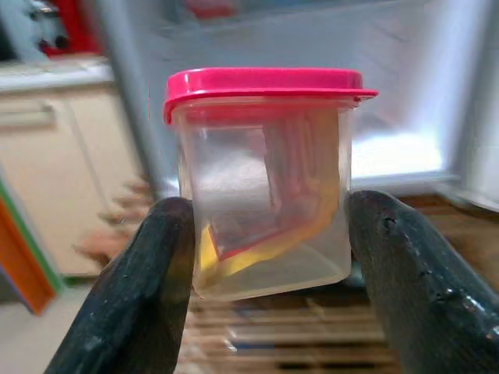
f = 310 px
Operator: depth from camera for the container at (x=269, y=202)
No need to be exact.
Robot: 10 centimeters
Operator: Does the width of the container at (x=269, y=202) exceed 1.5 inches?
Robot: yes
